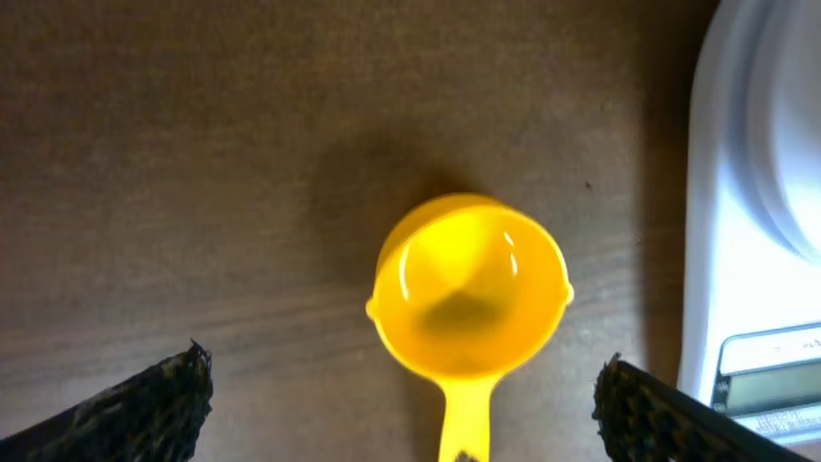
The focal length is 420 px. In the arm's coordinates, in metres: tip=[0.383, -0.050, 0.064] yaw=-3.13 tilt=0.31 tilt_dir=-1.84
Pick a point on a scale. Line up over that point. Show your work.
Scale: at (751, 348)
Where the gripper would land: (396, 306)
Gap right in the picture: about 0.141 m
Gap up in the picture: about -0.023 m
Picture right, in the arm's axes = (cos(yaw), sin(yaw)) = (cos(-3.13), sin(-3.13)) = (-1.000, -0.012)
Picture up, in the arm's axes = (-sin(yaw), cos(yaw)) = (0.012, -1.000)
Move = gap right * picture right + gap up * picture up = 0.141 * (-1.000, -0.012) + (-0.023) * (0.012, -1.000) = (-0.141, 0.021) m
Target = tip + move = (0.383, -0.050) + (-0.141, 0.021) = (0.242, -0.029) m
Length of the move = sqrt((-0.141)^2 + 0.021^2) = 0.143 m
Already lined up (within 0.02 m)? 0.143 >= 0.02, so no
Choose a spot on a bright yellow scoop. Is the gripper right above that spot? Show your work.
Bright yellow scoop: at (471, 297)
Where the gripper would land: (396, 306)
Gap right in the picture: about 0.031 m
Gap up in the picture: about -0.003 m
Picture right, in the arm's axes = (cos(yaw), sin(yaw)) = (cos(-3.13), sin(-3.13)) = (-1.000, -0.012)
Picture up, in the arm's axes = (-sin(yaw), cos(yaw)) = (0.012, -1.000)
Move = gap right * picture right + gap up * picture up = 0.031 * (-1.000, -0.012) + (-0.003) * (0.012, -1.000) = (-0.031, 0.003) m
Target = tip + move = (0.383, -0.050) + (-0.031, 0.003) = (0.352, -0.047) m
Length of the move = sqrt((-0.031)^2 + 0.003^2) = 0.031 m
Lined up (within 0.02 m)? 0.031 >= 0.02, so no
